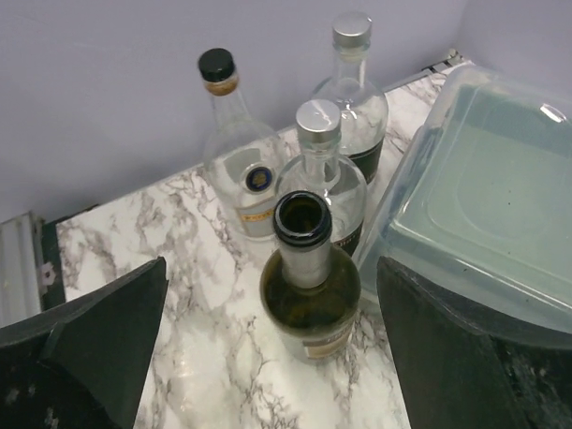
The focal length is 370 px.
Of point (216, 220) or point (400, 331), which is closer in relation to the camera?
point (400, 331)

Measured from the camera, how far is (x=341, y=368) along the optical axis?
405 mm

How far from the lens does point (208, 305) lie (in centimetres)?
45.3

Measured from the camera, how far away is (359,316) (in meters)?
0.43

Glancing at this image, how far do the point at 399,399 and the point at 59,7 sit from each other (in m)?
0.52

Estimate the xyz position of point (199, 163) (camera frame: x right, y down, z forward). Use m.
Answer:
(-0.138, -0.082, 0.589)

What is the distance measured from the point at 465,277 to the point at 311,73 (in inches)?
16.10

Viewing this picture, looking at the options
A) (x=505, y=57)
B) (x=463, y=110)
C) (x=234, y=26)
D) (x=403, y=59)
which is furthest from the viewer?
(x=403, y=59)

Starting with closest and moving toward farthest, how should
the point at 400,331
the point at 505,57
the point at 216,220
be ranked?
1. the point at 400,331
2. the point at 216,220
3. the point at 505,57

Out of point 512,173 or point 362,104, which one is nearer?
point 512,173

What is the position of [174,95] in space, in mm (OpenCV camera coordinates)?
(-146, -156, 479)

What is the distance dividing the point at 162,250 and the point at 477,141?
1.298ft

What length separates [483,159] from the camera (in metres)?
0.27

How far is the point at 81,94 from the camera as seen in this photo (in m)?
0.42

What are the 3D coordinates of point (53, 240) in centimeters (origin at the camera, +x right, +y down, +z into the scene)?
(-33.9, 3.8, 52.8)

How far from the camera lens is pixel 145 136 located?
51.2cm

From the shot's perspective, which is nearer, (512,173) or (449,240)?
(449,240)

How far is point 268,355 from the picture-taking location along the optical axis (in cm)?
42.0

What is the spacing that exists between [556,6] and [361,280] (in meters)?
0.44

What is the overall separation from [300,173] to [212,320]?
22.4cm

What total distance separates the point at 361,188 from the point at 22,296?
46.7 cm

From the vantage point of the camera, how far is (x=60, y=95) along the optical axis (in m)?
0.41

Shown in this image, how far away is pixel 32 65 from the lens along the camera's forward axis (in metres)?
0.38
